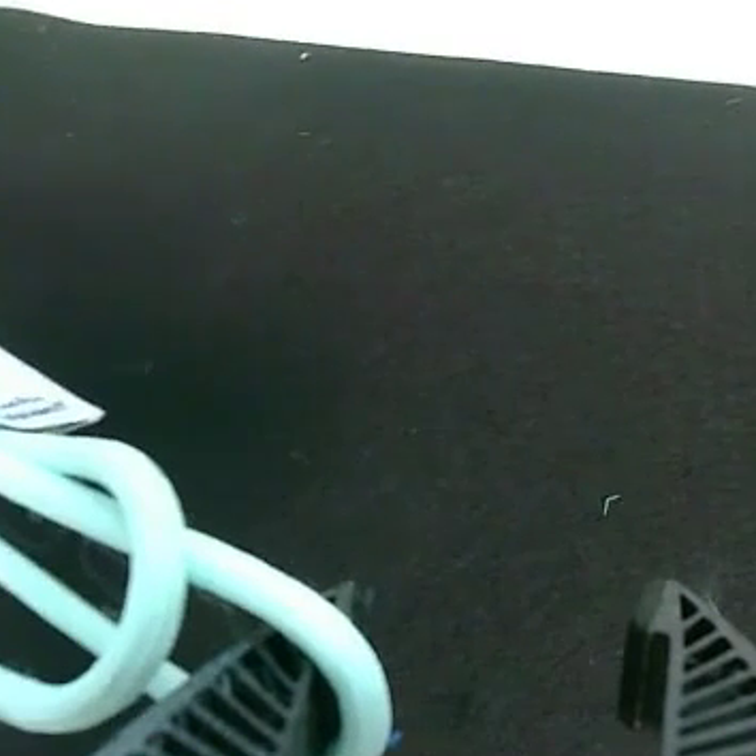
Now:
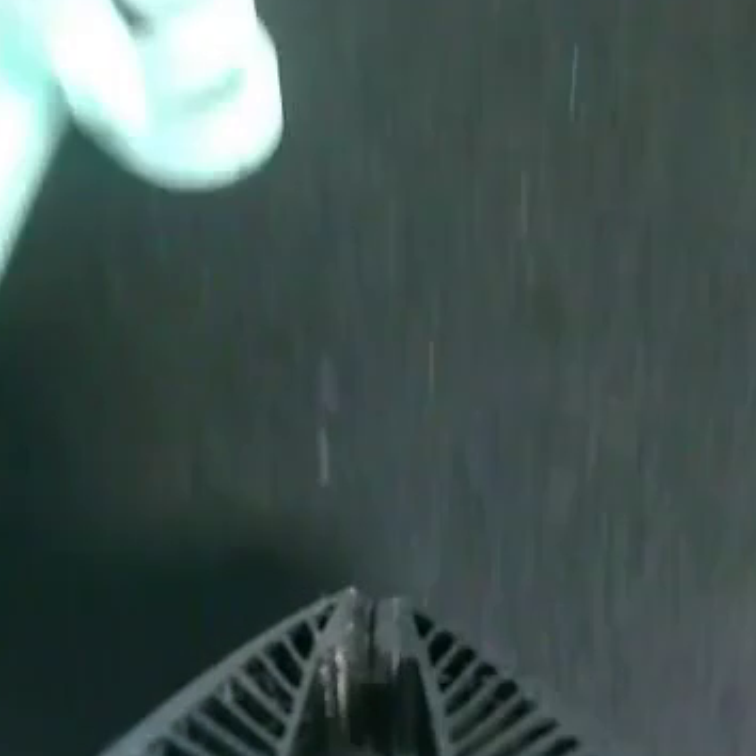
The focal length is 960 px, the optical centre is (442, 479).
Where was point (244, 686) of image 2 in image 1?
on the gripper
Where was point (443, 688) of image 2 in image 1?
on the gripper
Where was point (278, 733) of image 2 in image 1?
on the gripper
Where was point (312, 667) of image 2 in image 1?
on the gripper
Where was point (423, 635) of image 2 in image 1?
on the gripper
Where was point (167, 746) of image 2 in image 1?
on the gripper
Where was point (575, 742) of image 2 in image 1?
on the gripper
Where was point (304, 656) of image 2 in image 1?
on the gripper
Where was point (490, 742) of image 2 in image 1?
on the gripper
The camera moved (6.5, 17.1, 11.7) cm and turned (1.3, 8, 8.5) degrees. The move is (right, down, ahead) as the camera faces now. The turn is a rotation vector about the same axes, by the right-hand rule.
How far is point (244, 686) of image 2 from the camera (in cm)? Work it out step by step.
In image 1: it moves with the camera, so can't triangulate
Estimated depth ≈ 11.2 cm
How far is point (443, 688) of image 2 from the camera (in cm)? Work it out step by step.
In image 1: it moves with the camera, so can't triangulate
Estimated depth ≈ 11.5 cm
